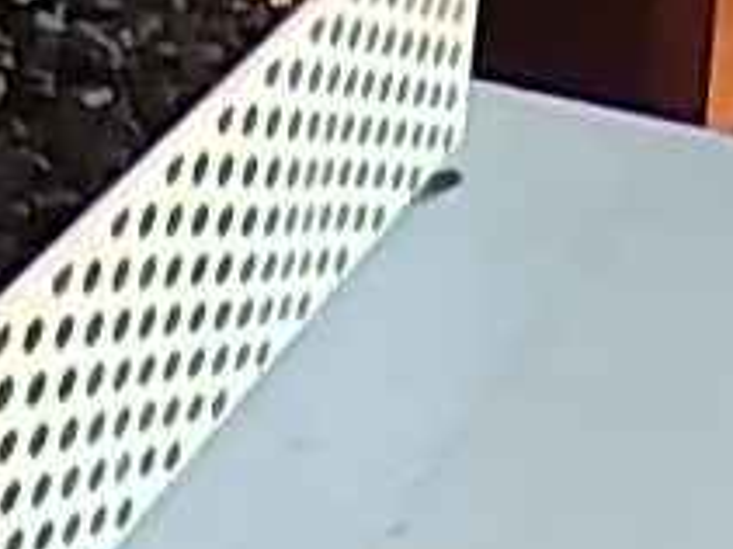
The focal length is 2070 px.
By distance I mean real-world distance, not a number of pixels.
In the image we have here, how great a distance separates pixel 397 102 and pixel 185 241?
0.12 m

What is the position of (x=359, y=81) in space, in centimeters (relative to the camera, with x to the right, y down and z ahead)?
(-0.2, -5.0, 54.3)

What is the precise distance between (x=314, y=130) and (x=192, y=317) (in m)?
0.06

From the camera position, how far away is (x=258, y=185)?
1.647 feet

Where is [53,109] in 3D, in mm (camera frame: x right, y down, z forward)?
(-77, -41, 504)

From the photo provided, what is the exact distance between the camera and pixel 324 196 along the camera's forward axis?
1.792 feet

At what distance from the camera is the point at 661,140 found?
63.9 cm

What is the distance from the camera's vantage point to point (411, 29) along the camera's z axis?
1.837 feet

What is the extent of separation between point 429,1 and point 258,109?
9.4 centimetres

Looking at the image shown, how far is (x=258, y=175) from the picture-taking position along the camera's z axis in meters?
0.50

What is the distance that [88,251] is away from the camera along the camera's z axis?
1.438 feet

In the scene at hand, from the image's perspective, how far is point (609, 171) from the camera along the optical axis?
636 millimetres

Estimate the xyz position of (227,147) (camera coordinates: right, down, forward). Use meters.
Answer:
(-0.032, -0.029, 0.477)

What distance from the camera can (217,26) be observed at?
574 mm

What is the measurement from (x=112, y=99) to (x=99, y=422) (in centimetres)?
8.8

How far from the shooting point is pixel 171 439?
1.665ft
